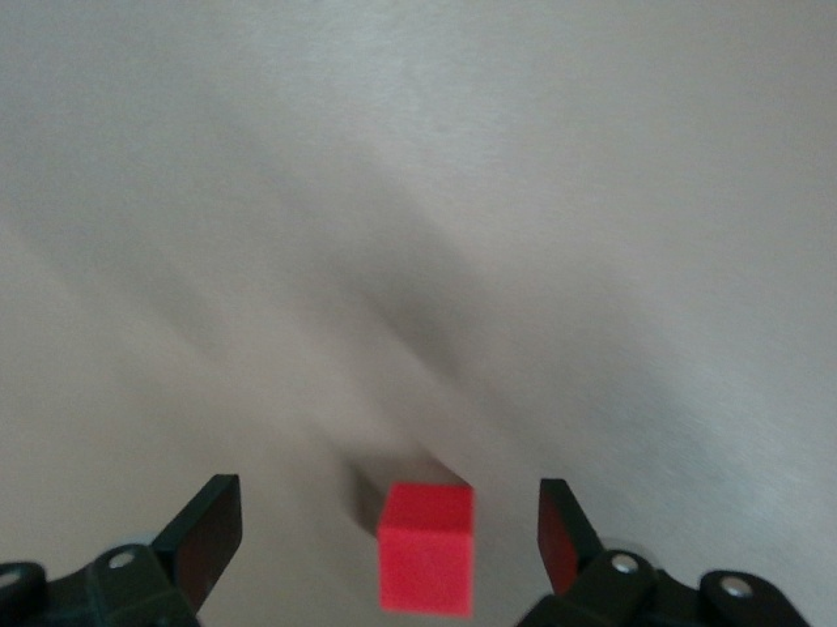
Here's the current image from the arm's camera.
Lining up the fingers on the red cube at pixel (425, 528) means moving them 1.1 centimetres to the right and 0.9 centimetres down.
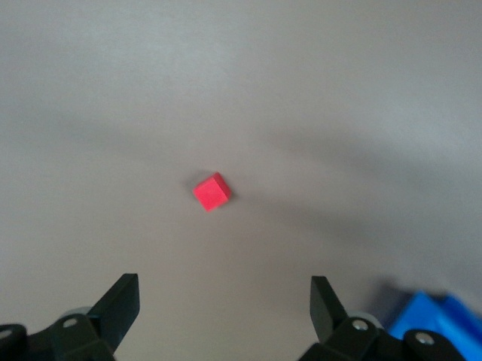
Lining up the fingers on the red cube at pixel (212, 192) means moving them 3.0 centimetres to the left and 3.3 centimetres up.
